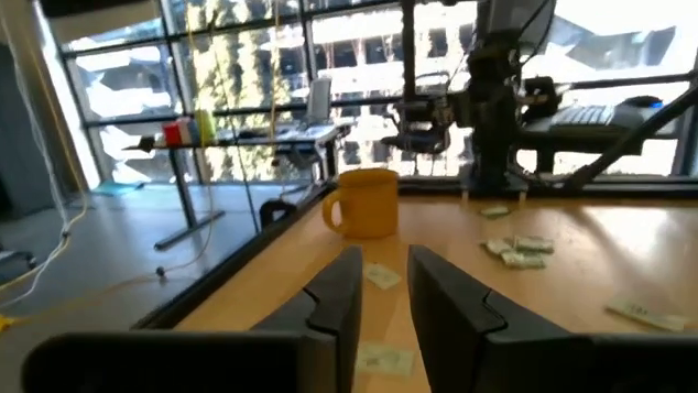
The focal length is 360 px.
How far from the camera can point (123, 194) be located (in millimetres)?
4302

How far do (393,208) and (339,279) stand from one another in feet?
1.683

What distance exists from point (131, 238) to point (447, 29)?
3.026 m

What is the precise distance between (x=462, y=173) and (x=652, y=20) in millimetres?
3154

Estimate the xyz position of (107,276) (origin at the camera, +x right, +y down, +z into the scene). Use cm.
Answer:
(-160.0, 53.2, 234.7)

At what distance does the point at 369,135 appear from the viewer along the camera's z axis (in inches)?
133.43

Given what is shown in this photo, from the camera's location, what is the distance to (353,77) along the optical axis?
10.616ft

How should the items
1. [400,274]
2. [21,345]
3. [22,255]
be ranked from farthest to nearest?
[22,255]
[21,345]
[400,274]

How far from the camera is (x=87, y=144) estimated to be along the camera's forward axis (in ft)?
13.490

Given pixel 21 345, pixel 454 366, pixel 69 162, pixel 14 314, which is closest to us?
pixel 454 366

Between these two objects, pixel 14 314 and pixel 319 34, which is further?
pixel 319 34

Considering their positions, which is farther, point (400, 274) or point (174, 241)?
point (174, 241)

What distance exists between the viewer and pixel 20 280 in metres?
2.412

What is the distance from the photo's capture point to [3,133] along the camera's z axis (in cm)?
343.7

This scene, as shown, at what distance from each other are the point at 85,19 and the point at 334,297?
4.612 meters

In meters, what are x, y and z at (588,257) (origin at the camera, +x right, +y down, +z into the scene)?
(0.320, 0.081, 0.468)

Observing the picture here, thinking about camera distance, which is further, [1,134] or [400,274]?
[1,134]

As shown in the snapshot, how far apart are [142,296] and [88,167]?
2920mm

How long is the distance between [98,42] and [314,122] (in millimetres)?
2624

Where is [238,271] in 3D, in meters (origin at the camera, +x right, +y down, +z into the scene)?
(-0.161, 0.109, 0.519)

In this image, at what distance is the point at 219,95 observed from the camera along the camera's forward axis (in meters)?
3.551

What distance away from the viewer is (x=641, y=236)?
19.95 inches

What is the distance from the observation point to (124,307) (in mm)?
1981
